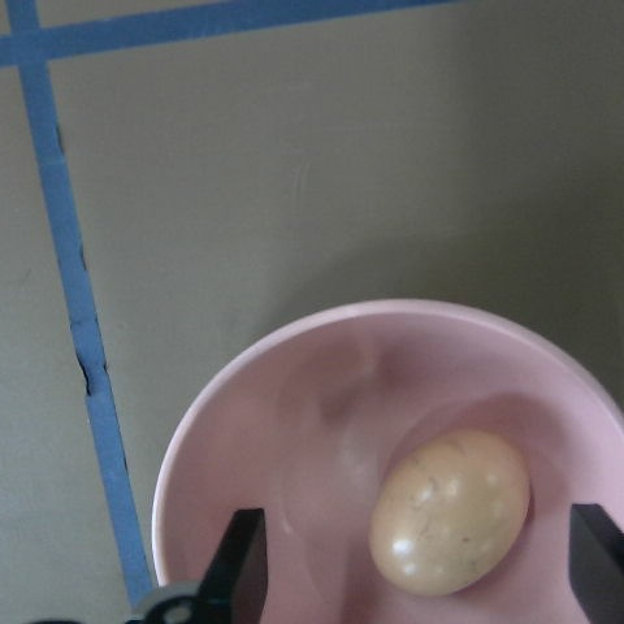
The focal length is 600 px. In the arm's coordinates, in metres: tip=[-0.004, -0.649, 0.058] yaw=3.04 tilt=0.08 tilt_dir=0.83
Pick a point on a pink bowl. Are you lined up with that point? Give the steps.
Pink bowl: at (299, 429)
Going straight down, the gripper lands at: (411, 491)
Gap right in the picture ≈ -0.036 m
Gap up in the picture ≈ 0.014 m
Picture right, in the arm's axes = (cos(yaw), sin(yaw)) = (cos(3.04), sin(3.04)) = (-0.995, 0.101)
Picture up, in the arm's axes = (-sin(yaw), cos(yaw)) = (-0.101, -0.995)
Move = gap right * picture right + gap up * picture up = -0.036 * (-0.995, 0.101) + 0.014 * (-0.101, -0.995) = (0.034, -0.018) m
Target = tip + move = (-0.004, -0.649) + (0.034, -0.018) = (0.030, -0.667) m
Length of the move = sqrt(0.034^2 + (-0.018)^2) = 0.038 m
Lined up (within 0.02 m)? 0.038 >= 0.02, so no
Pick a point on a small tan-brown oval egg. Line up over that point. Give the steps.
Small tan-brown oval egg: at (449, 516)
Going straight down, the gripper lands at: (411, 491)
Gap right in the picture ≈ 0.012 m
Gap up in the picture ≈ -0.006 m
Picture right, in the arm's axes = (cos(yaw), sin(yaw)) = (cos(3.04), sin(3.04)) = (-0.995, 0.101)
Picture up, in the arm's axes = (-sin(yaw), cos(yaw)) = (-0.101, -0.995)
Move = gap right * picture right + gap up * picture up = 0.012 * (-0.995, 0.101) + (-0.006) * (-0.101, -0.995) = (-0.011, 0.007) m
Target = tip + move = (-0.004, -0.649) + (-0.011, 0.007) = (-0.015, -0.642) m
Length of the move = sqrt((-0.011)^2 + 0.007^2) = 0.013 m
Lined up already (within 0.02 m)? 0.013 < 0.02, so yes
